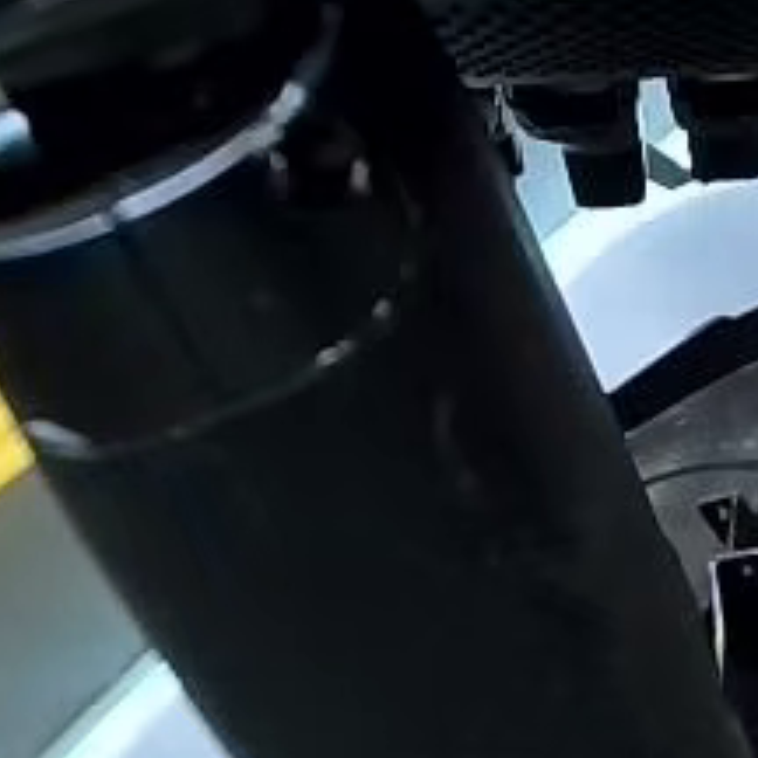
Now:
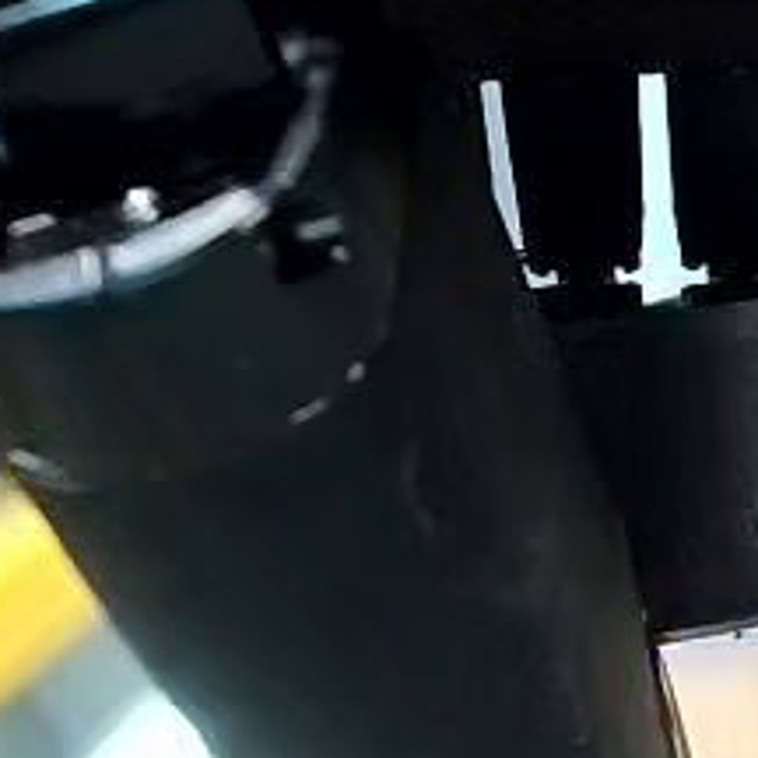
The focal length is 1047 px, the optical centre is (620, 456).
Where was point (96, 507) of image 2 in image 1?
on the gripper
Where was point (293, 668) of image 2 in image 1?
on the gripper
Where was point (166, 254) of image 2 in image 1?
moved
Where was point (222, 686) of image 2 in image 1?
on the gripper
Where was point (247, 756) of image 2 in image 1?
on the gripper
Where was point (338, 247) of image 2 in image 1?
on the gripper
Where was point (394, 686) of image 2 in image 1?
on the gripper
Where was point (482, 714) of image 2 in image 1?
on the gripper
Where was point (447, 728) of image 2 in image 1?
on the gripper
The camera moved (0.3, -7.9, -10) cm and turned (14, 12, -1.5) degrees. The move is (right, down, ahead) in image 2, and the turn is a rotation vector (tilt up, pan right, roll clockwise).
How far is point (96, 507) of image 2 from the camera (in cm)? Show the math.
Match in image 1: it moves with the camera, so can't triangulate
Depth ≈ 5.6 cm
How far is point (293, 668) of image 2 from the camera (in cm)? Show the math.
Match in image 1: it moves with the camera, so can't triangulate
Depth ≈ 6.3 cm
